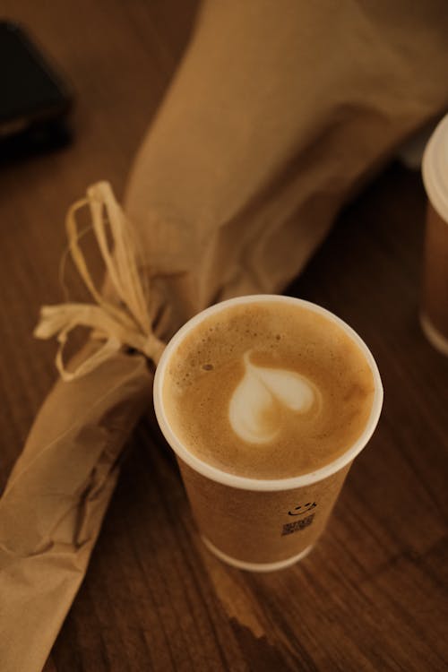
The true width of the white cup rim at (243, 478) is 0.078 m.
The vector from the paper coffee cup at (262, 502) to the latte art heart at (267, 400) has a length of 0.042 m.
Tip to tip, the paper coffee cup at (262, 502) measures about 0.101 m.
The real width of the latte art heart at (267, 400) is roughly 0.030 m.
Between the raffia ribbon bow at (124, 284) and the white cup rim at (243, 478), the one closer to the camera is the white cup rim.
